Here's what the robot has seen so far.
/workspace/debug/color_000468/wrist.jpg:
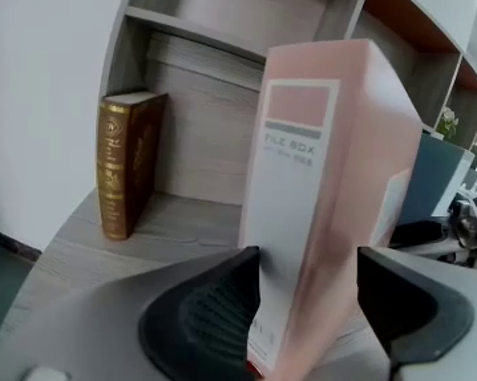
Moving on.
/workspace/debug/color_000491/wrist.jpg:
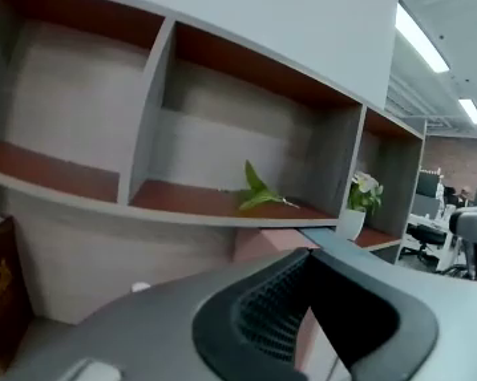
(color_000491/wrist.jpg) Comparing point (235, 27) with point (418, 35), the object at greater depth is point (418, 35).
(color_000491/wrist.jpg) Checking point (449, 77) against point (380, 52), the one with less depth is point (380, 52).
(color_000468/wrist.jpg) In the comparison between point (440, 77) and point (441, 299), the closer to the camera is point (441, 299).
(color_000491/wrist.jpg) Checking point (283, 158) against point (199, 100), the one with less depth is point (199, 100).
